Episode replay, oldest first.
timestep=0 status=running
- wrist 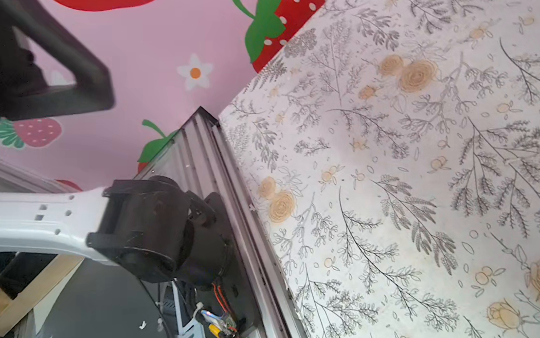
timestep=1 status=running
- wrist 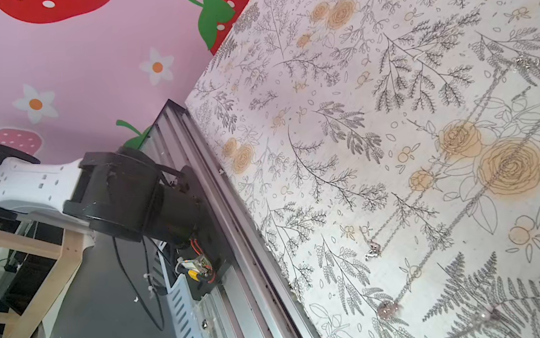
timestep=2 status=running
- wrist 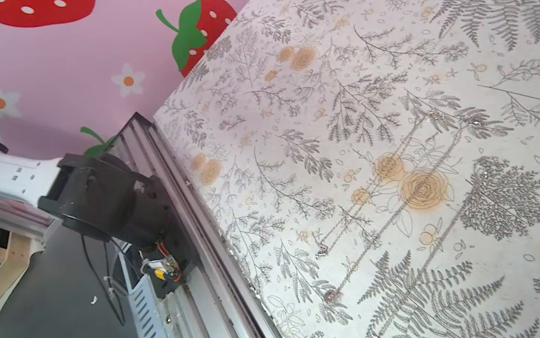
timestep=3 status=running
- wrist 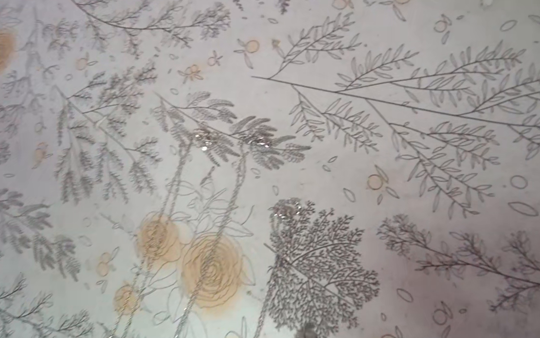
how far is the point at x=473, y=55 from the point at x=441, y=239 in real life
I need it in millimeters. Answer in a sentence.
The direct distance between the point at x=441, y=239 and the point at x=473, y=55 works out to 87 millimetres.
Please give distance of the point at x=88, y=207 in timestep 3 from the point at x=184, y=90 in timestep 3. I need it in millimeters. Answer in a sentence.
The actual distance between the point at x=88, y=207 in timestep 3 and the point at x=184, y=90 in timestep 3 is close to 96 millimetres.
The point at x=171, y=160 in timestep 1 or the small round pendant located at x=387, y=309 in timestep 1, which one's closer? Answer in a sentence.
Weighing the small round pendant located at x=387, y=309 in timestep 1 against the point at x=171, y=160 in timestep 1 for camera distance, the nearer is the small round pendant located at x=387, y=309 in timestep 1.
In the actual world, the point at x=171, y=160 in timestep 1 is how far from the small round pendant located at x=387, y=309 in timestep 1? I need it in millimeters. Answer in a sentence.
In the real scene, the point at x=171, y=160 in timestep 1 and the small round pendant located at x=387, y=309 in timestep 1 are separated by 438 millimetres, point to point.
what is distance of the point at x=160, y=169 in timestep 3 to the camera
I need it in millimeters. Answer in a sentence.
The scene depth at the point at x=160, y=169 in timestep 3 is 207 millimetres.
